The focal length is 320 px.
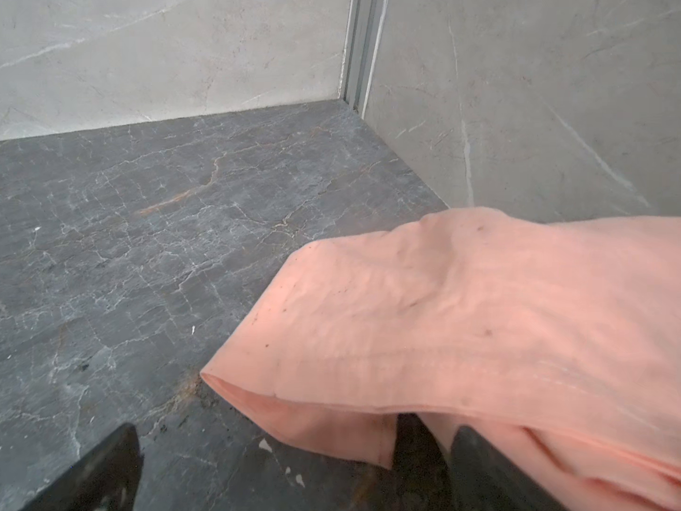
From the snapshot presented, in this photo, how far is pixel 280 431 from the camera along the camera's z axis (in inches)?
6.83

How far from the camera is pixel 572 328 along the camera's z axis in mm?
122

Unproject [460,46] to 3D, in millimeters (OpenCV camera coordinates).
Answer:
(123, -206, 355)

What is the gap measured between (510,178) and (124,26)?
444 mm

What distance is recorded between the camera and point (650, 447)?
0.092 meters

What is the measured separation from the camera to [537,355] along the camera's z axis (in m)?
0.111

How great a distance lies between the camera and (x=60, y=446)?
0.491 ft

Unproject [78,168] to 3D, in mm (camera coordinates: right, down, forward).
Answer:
(-273, -86, 294)

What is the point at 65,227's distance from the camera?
24.3 cm

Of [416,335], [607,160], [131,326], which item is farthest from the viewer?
[607,160]

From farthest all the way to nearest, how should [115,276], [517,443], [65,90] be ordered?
[65,90], [115,276], [517,443]

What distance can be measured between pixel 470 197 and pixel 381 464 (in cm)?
30.3

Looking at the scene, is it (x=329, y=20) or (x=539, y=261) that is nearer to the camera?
(x=539, y=261)

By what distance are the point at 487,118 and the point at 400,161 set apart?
9.2 centimetres

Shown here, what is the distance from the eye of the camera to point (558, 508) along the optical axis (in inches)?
2.64

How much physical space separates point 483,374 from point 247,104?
1.501 feet

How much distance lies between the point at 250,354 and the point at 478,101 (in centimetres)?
33.1

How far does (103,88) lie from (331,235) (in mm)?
335

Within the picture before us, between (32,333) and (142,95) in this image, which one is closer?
(32,333)

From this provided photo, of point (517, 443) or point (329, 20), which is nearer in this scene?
point (517, 443)

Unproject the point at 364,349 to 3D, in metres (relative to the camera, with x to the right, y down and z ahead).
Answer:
(0.010, 0.040, 0.144)

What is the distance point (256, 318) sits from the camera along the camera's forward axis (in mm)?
205

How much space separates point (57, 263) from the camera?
219mm
